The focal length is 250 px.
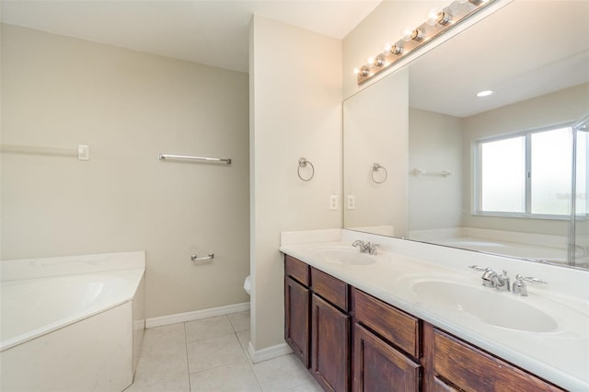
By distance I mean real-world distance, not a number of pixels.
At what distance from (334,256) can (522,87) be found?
134 centimetres

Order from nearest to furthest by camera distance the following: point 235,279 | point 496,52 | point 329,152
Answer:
point 496,52 → point 329,152 → point 235,279

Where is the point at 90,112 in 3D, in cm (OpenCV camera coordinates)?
(-177, -72, 215)

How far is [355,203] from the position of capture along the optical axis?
6.66 ft

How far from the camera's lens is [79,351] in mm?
1378

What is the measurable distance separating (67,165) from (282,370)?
2349 mm

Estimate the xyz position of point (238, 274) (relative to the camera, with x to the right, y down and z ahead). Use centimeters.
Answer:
(-60, 84, 266)

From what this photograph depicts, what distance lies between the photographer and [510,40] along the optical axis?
3.55 feet

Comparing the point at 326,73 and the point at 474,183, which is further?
the point at 326,73

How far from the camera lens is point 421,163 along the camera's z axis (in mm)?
1507

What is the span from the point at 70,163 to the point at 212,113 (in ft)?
4.20

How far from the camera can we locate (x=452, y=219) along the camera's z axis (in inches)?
52.6

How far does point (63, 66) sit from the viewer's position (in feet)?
6.81

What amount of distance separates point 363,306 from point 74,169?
248 cm

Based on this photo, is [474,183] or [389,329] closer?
[389,329]

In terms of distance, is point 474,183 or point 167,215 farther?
point 167,215

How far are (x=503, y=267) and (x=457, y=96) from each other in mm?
878

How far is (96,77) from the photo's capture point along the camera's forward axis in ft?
7.12

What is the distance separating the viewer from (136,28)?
6.56ft

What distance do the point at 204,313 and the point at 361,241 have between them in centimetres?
179

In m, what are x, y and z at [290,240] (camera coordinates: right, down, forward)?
(-0.03, 0.34, 1.92)

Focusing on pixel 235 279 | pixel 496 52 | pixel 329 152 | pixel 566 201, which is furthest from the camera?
pixel 235 279

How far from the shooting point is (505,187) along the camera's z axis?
113 cm
